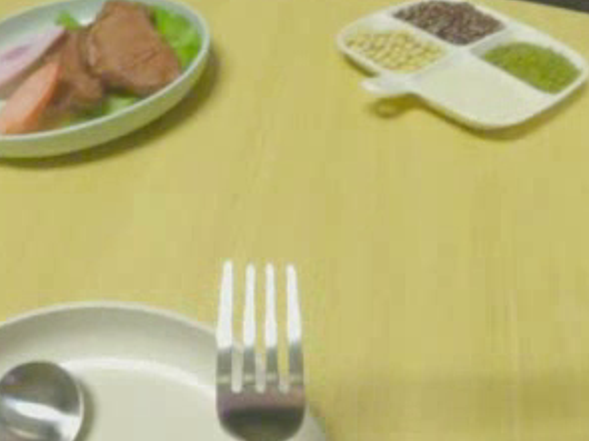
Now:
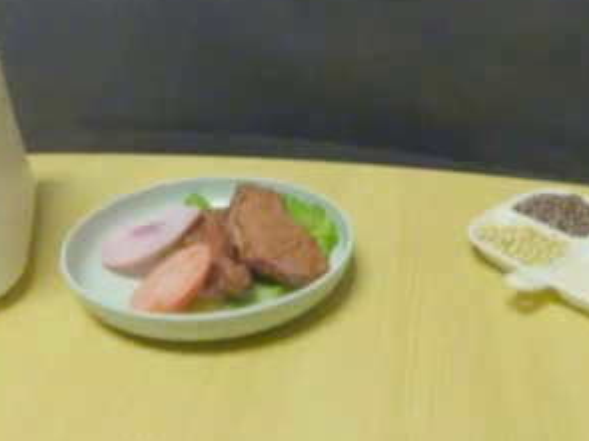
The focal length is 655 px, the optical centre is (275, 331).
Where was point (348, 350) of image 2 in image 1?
[191, 156]
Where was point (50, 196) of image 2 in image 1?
out of view
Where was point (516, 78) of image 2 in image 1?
out of view
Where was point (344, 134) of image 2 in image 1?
out of view
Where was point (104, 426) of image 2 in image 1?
out of view
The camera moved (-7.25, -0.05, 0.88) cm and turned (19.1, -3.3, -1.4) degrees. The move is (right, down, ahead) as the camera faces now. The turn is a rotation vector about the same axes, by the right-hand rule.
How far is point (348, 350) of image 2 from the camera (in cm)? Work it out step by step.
Same point in image 1: (191, 156)
Lens distortion: too large to triangulate
Depth ~ 41.1 cm
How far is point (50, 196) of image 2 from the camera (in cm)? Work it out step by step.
Same point in image 1: out of view, so can't triangulate
Depth ~ 63.3 cm
